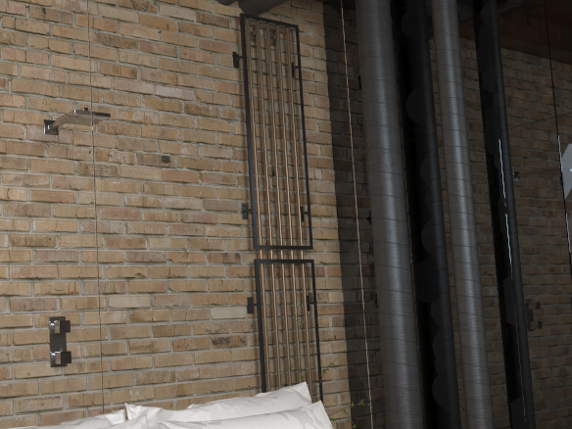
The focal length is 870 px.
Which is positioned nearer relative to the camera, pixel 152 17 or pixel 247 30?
pixel 152 17

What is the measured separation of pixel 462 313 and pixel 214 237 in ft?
5.09

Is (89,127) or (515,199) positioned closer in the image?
(89,127)

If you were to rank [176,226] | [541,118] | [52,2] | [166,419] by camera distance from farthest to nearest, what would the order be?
[541,118], [176,226], [52,2], [166,419]

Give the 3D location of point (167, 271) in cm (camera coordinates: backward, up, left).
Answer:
(-345, -23, 47)

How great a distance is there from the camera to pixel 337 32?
169 inches

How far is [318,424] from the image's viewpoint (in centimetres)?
315

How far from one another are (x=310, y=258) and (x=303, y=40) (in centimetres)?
103

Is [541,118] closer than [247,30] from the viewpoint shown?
No

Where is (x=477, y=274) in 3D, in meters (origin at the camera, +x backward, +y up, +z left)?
(-4.53, -0.31, -0.98)

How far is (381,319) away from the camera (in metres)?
4.91

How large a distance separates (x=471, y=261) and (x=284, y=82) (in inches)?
54.2

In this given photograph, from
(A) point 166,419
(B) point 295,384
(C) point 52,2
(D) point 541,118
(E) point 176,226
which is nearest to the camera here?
(A) point 166,419

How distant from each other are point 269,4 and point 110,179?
1233 millimetres

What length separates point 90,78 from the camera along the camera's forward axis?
11.0ft

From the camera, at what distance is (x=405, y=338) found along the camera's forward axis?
4846mm

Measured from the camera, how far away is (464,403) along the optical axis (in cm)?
478

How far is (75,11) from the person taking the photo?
334 centimetres

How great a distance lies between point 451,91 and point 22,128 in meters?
2.39

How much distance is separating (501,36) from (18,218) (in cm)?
282

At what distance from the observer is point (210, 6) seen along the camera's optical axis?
3783 millimetres

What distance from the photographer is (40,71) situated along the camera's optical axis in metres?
3.21

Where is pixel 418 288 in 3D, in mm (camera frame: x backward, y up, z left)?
(-5054, -427, -761)
